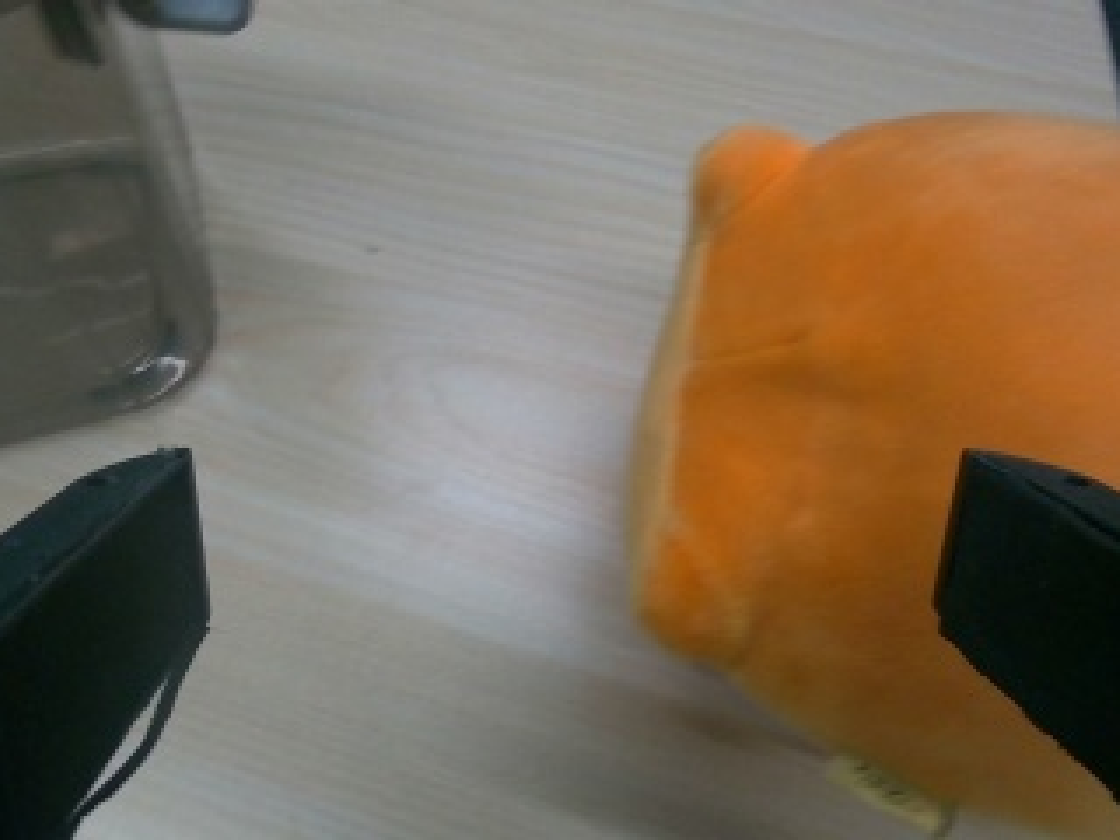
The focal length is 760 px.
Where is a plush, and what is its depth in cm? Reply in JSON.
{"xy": [964, 271], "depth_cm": 11.5}
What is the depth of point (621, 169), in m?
0.28
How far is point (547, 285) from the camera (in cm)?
24.5
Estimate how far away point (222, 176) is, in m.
0.27
